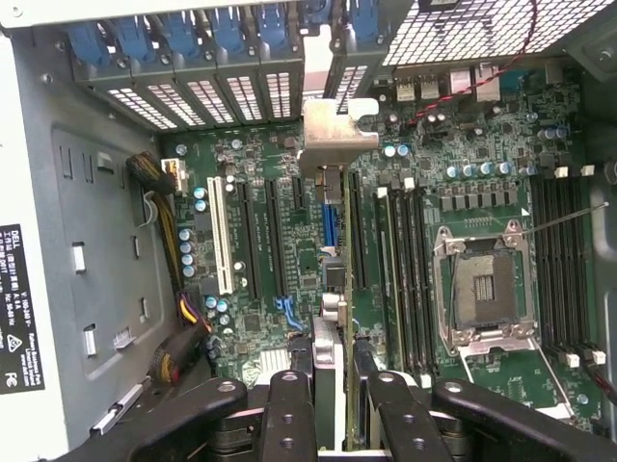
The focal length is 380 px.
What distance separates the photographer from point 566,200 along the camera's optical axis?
0.293 metres

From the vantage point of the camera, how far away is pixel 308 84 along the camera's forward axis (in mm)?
217

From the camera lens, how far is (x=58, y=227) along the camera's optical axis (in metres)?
0.157

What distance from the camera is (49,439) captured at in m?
0.147

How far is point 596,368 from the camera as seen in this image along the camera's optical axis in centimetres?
28.7

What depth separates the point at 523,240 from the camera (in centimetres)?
29.4

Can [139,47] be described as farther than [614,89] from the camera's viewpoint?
No

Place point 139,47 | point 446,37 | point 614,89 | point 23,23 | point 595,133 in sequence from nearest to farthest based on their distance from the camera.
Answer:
point 23,23
point 139,47
point 446,37
point 614,89
point 595,133

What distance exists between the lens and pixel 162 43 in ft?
0.567

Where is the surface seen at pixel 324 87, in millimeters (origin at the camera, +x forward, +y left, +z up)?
(225, -10, 89)

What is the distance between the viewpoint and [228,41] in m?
0.168

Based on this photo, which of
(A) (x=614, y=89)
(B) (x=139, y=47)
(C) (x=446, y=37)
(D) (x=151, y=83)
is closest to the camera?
(B) (x=139, y=47)

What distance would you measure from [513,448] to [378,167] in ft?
0.744

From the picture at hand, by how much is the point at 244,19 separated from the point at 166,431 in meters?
0.166

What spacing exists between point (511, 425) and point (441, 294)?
21.6 centimetres

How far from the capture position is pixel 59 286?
0.154m

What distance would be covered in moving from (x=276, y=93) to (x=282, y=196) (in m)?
0.084

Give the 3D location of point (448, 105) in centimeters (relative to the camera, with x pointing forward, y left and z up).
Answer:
(28.6, -10.7, 9.9)

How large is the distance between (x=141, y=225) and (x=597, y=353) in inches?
13.43

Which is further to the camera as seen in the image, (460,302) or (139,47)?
(460,302)

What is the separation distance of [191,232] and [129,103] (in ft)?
0.343

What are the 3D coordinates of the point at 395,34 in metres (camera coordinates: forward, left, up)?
(0.205, -0.048, 0.110)

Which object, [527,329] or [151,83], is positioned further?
[527,329]
